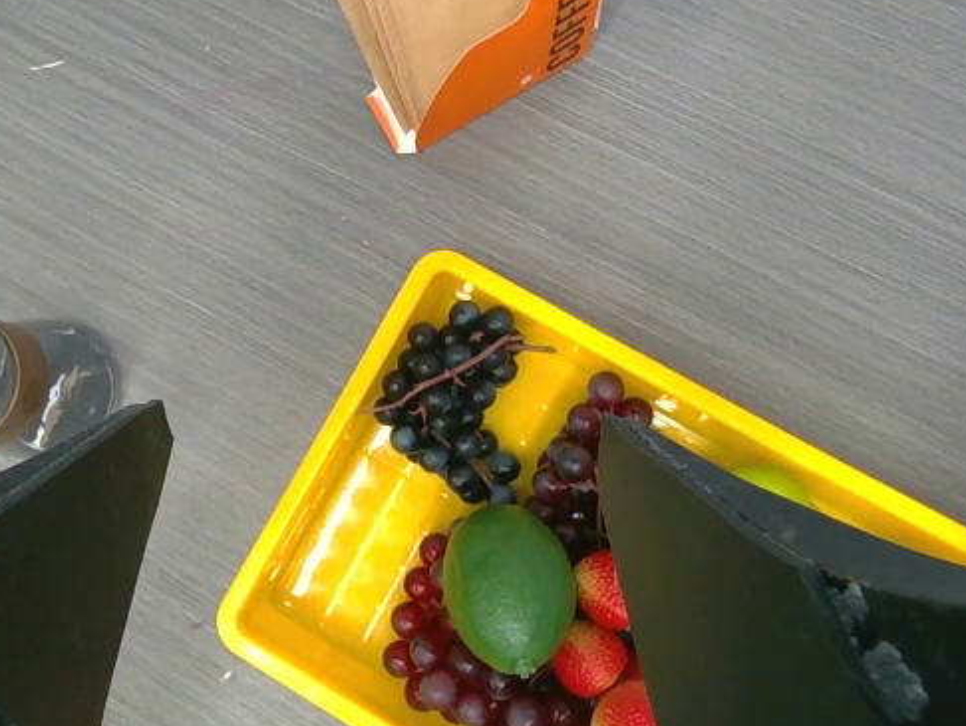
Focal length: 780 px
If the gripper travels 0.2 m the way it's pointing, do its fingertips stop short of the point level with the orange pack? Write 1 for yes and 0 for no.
1
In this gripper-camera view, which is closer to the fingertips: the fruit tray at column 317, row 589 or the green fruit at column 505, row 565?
green fruit
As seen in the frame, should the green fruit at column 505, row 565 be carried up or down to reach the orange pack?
up
